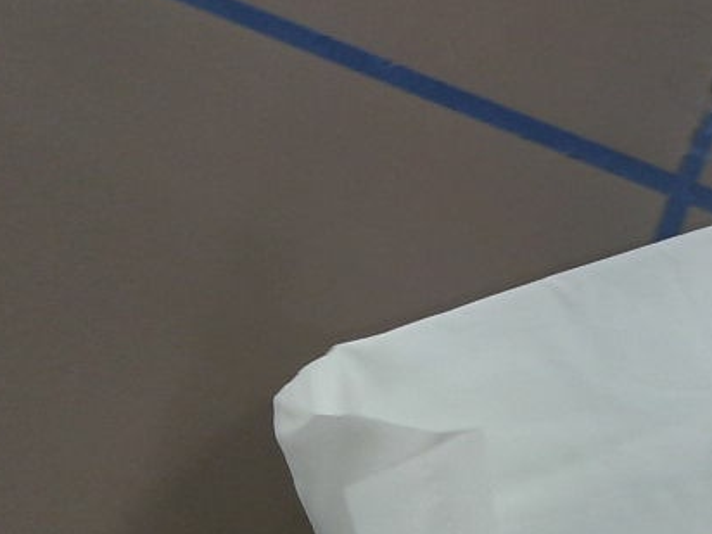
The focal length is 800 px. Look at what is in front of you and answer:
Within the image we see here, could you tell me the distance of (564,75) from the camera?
34.0 centimetres

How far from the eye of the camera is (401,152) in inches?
13.12

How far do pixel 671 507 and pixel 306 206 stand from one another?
0.18m

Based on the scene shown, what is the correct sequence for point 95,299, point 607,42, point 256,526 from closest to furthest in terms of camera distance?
point 256,526 < point 95,299 < point 607,42

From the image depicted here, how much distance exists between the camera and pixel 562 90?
13.31 inches

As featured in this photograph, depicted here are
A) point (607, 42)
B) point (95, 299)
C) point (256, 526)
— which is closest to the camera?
point (256, 526)

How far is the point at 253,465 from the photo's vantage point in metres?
0.30

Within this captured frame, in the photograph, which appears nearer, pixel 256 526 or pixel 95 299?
pixel 256 526

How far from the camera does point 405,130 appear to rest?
33.6 centimetres

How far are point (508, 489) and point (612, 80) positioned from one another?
6.99 inches

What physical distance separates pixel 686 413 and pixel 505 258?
0.09 meters

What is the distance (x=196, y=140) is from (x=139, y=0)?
6.7 centimetres

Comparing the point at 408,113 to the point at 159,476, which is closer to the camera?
the point at 159,476

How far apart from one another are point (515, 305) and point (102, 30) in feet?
0.67

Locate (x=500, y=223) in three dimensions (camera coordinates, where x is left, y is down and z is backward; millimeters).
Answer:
(-59, -18, -324)

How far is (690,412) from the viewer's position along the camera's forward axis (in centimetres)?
29.1

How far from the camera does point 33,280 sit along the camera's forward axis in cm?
32.4

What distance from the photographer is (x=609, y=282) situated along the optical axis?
0.31 m

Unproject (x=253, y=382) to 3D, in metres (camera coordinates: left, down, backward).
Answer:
(0.040, 0.045, -0.312)

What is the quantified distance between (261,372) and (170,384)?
0.115 feet

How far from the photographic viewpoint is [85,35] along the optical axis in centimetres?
34.7

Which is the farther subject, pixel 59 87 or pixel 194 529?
pixel 59 87

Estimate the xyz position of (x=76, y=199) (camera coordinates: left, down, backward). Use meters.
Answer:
(0.110, -0.026, -0.331)
